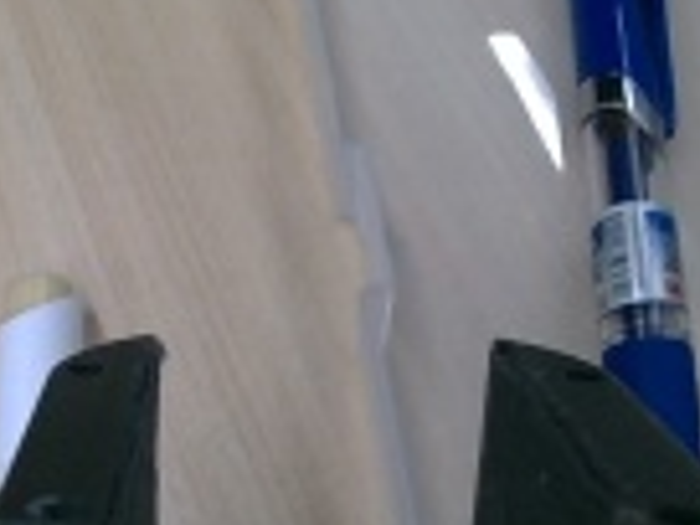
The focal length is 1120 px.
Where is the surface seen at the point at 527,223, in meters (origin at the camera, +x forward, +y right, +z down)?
(0.174, 0.026, -0.005)

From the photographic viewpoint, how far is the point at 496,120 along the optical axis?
0.183m

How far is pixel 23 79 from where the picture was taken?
18.2 cm

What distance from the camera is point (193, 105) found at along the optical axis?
18.1cm

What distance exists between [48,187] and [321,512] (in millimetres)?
67

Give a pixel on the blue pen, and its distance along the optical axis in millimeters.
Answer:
(625, 90), 172 millimeters

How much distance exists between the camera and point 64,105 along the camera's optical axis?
0.180 meters

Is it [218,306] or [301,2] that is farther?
[301,2]

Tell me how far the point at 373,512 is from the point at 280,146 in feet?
0.198

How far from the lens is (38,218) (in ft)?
0.558

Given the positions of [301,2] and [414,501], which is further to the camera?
[301,2]

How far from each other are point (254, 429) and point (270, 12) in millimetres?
74

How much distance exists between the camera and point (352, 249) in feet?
0.560

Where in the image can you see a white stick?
(33, 357)

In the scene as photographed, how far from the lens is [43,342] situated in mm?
148

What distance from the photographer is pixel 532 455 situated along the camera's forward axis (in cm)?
9.0

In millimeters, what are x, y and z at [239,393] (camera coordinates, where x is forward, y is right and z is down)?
(159, -16, 19)

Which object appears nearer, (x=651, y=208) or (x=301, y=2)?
(x=651, y=208)

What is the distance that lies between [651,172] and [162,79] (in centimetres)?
7.7
